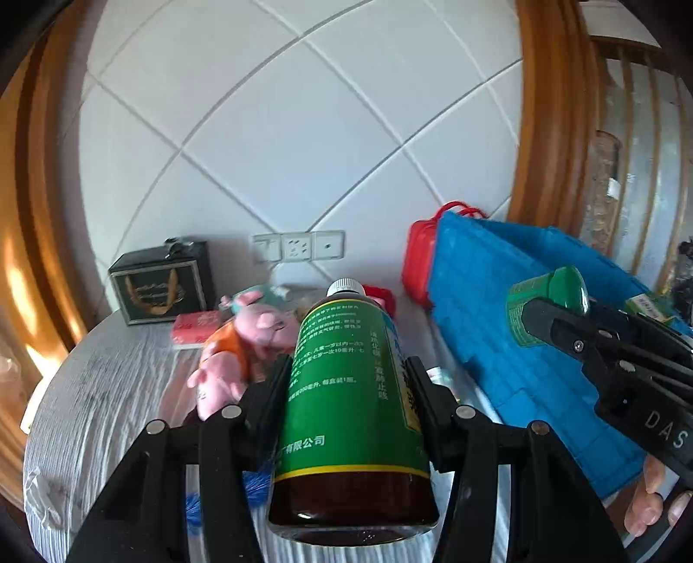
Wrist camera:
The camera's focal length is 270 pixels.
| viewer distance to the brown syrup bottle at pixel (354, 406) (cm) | 7 |
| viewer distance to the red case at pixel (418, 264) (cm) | 67 |
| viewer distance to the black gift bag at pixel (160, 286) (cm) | 54 |
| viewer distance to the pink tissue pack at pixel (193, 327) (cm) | 52 |
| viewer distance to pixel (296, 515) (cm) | 5 |
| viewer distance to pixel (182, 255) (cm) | 54 |
